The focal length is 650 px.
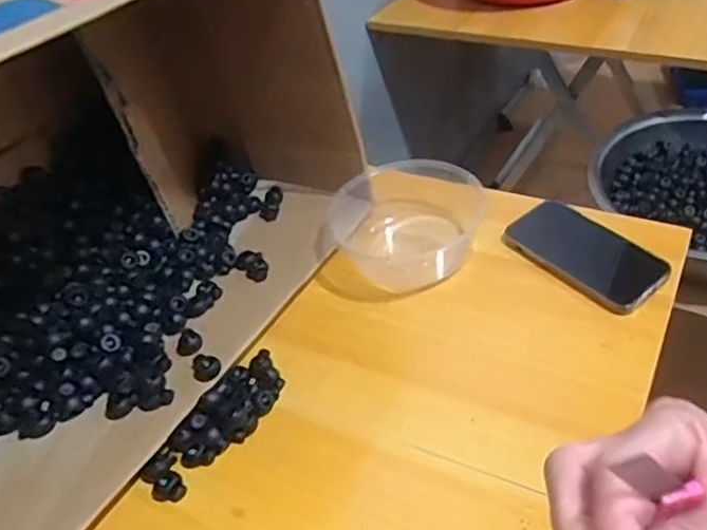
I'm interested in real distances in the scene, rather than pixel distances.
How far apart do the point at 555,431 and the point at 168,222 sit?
0.40 metres

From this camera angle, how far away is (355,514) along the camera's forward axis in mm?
450

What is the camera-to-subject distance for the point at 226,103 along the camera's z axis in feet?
2.15

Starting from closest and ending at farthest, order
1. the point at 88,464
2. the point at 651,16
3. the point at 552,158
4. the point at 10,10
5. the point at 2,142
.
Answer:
the point at 10,10, the point at 88,464, the point at 2,142, the point at 651,16, the point at 552,158

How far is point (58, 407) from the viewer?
54.5 centimetres

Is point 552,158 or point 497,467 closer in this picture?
point 497,467

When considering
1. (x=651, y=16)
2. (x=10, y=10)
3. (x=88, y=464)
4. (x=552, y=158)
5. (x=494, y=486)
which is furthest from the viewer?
(x=552, y=158)

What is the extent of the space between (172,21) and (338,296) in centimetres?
29.0

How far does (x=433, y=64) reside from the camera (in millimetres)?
1493

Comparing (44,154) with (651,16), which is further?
(651,16)

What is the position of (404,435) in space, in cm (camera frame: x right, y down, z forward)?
(4.0, 12.3, 48.5)

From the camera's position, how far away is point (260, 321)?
0.58 metres

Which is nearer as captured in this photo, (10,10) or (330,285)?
(10,10)

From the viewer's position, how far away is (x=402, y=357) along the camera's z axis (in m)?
0.54

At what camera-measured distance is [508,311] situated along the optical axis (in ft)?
1.79

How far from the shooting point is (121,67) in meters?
0.65

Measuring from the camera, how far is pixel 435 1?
3.589ft

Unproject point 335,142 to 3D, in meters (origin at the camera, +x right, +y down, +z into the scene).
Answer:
(-0.014, -0.121, 0.640)

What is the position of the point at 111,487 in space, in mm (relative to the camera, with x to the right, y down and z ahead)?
(-159, 150, 502)

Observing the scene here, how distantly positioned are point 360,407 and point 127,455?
165mm

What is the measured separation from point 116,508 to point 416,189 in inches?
14.91

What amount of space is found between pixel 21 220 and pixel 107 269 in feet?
0.26

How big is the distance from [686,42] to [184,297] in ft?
2.96
